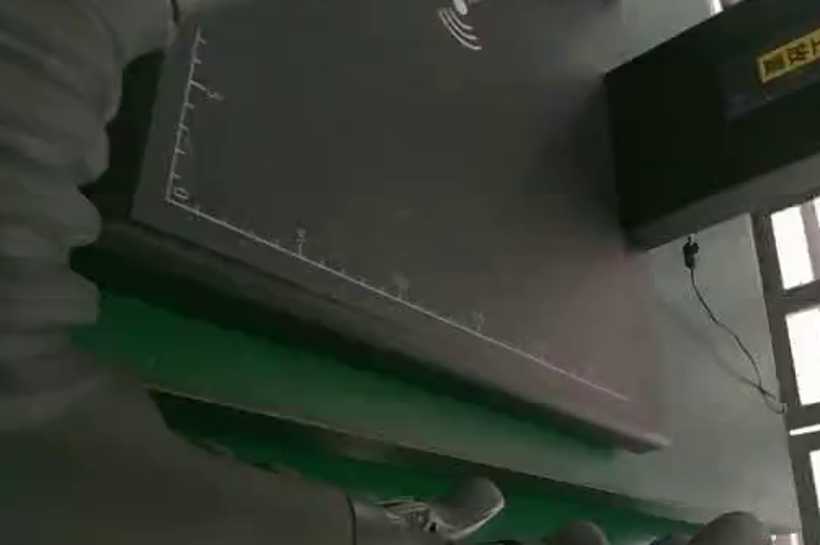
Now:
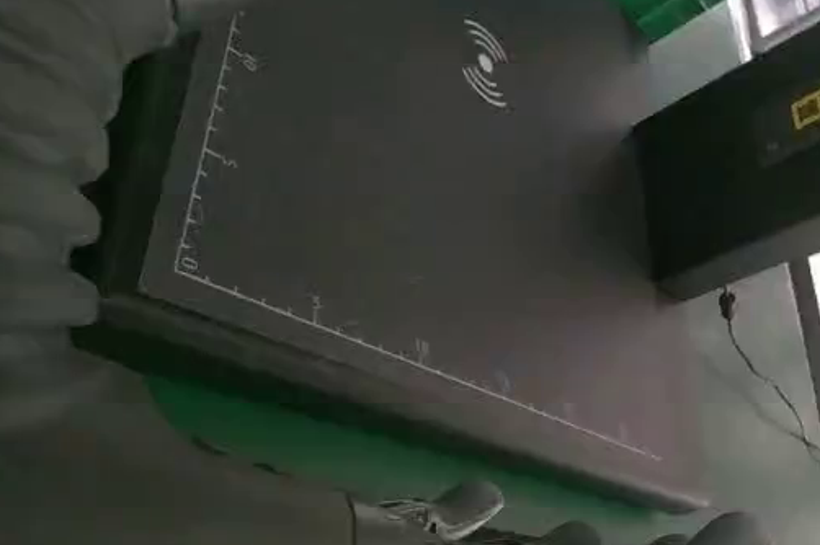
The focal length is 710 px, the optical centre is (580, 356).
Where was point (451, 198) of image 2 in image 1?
[428, 139]
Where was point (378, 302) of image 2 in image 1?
[359, 238]
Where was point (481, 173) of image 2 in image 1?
[456, 116]
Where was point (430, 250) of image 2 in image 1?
[408, 189]
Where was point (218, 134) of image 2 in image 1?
[202, 66]
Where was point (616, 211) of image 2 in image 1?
[587, 159]
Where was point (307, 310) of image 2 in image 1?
[293, 243]
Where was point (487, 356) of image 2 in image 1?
[462, 294]
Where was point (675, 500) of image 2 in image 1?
[637, 438]
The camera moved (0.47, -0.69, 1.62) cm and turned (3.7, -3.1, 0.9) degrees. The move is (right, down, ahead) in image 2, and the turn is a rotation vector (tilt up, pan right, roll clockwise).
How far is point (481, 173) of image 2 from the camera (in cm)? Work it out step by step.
Same point in image 1: (456, 116)
Lens distortion: small
Without the rotation = (456, 116) rotated by (-3.7, 3.1, -0.9) degrees = (494, 169)
Parallax in x = 494 - 481 = 13 px
Pixels from centre = 494 - 580 = -86 px
Depth = (focal length * move right - pixels from centre * move ahead) / parallax = (710 * 0.47 - (-86) * 1.62) / 13 = (333.7 - (-139.32)) / 13 = 473.02 / 13 = 36.4 cm
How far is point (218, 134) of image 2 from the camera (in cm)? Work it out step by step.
Same point in image 1: (202, 66)
Lens distortion: small
Without the rotation = (202, 66) rotated by (-3.7, 3.1, -0.9) degrees = (254, 130)
Parallax in x = 254 - 218 = 36 px
Pixels from centre = 254 - 580 = -326 px
Depth = (focal length * move right - pixels from centre * move ahead) / parallax = (710 * 0.47 - (-326) * 1.62) / 36 = (333.7 - (-528.12)) / 36 = 861.82 / 36 = 23.9 cm
